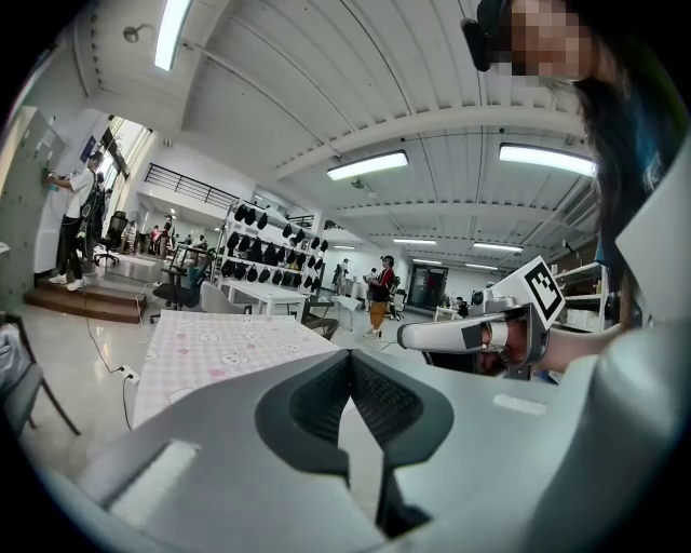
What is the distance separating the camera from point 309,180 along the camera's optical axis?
3.069 metres

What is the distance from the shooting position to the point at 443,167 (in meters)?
1.922

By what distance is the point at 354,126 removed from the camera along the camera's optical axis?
5.261 feet

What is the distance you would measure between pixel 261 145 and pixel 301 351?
9.928 feet

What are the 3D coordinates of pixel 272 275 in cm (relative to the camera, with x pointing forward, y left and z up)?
(261.9, 127.7, -7.0)

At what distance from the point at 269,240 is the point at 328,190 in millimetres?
1746

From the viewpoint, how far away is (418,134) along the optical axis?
58.98 inches

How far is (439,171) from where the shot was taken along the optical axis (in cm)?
201.4

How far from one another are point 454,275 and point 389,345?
379.6 cm

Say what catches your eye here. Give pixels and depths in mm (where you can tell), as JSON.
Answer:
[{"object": "tablecloth", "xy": [215, 351], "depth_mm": 419}, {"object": "hall", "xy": [381, 291]}]

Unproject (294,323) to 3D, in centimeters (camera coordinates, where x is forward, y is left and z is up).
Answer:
(91.4, 31.8, -30.6)

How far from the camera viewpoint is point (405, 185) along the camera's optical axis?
260.4 centimetres

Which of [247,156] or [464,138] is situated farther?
[247,156]

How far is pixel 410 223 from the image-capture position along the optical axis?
4.081 metres

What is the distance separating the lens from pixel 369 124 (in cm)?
153.1

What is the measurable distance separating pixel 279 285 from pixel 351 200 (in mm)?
2464

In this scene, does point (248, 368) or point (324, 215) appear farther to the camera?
point (324, 215)

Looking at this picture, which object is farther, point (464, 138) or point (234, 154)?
point (234, 154)
